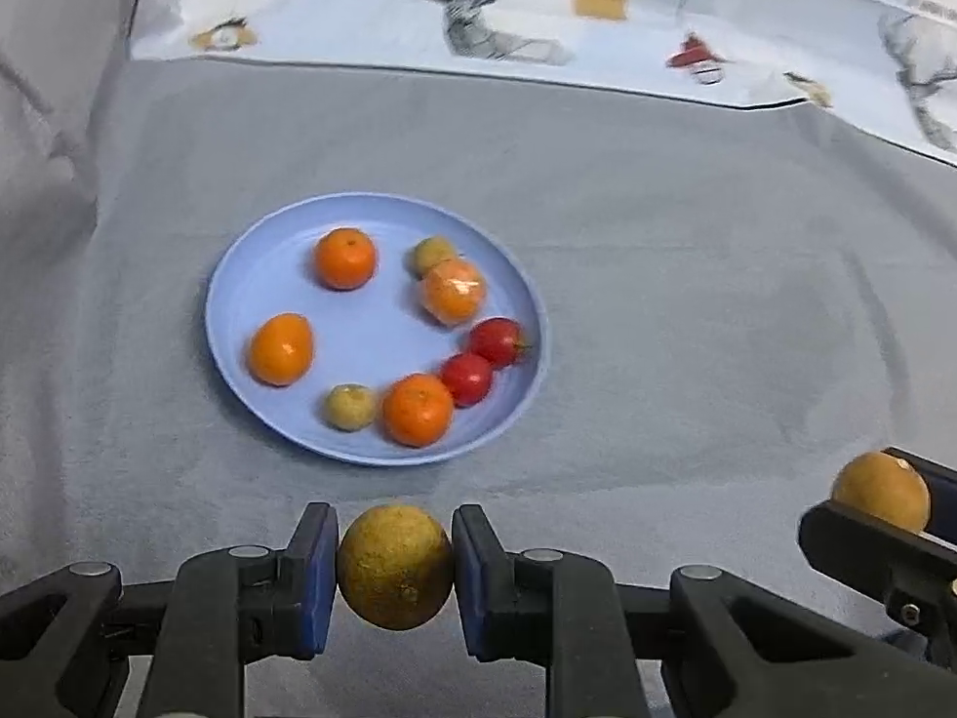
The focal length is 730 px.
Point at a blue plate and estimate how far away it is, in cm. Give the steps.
Location: (373, 334)
Edge pixels: (206, 329), (546, 329)
Span in the image = 546 − 206 = 340 px
Physical span ≈ 18.9 cm
Distance from the camera = focal length × physical span / span in the image = 730 × 18.9 / 340 = 40.6 cm
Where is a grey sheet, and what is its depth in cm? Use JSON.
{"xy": [774, 295], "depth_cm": 48.1}
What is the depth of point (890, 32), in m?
0.65
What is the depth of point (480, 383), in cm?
38.0
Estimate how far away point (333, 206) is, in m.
0.44
